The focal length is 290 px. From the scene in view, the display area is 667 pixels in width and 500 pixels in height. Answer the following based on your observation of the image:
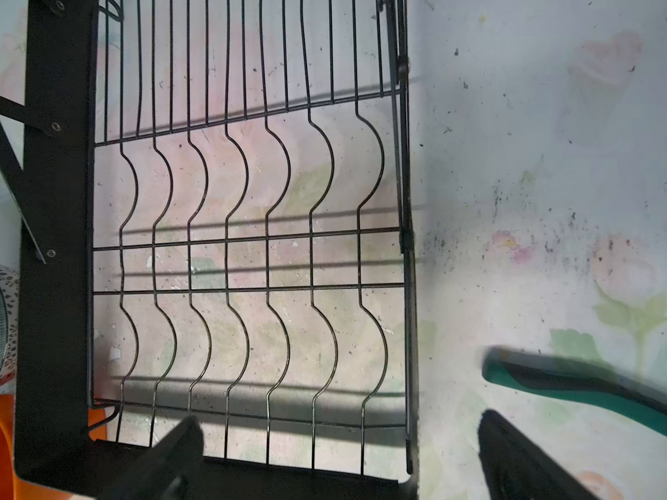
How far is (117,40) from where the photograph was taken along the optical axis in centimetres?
29.7

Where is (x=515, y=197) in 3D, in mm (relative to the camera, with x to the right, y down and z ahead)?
(127, -34, 202)

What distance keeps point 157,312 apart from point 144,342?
32 millimetres

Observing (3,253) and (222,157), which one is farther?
(3,253)

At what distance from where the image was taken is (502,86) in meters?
0.209

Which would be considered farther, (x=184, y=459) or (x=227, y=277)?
(x=227, y=277)

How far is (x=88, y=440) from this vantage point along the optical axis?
0.819 ft

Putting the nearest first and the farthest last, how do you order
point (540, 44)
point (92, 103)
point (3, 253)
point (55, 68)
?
point (540, 44) → point (55, 68) → point (92, 103) → point (3, 253)

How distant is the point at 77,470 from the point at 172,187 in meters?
0.219

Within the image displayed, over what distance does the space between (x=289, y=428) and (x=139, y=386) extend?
0.153 meters

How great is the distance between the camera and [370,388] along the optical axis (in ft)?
0.712

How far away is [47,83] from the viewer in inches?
9.43

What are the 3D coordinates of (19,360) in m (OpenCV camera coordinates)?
(-0.229, 0.075, 0.211)

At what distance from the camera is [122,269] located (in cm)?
27.9

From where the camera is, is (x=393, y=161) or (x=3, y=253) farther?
(x=3, y=253)

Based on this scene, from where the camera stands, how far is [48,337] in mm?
227

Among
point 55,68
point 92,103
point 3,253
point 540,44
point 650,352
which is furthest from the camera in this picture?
point 3,253

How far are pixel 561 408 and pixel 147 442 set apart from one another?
343 millimetres

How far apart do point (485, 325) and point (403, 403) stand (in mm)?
80

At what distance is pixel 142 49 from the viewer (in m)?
0.286

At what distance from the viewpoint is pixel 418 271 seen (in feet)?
0.703

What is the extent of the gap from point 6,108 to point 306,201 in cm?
21.6

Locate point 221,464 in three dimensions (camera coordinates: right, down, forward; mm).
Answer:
(-84, 151, 212)
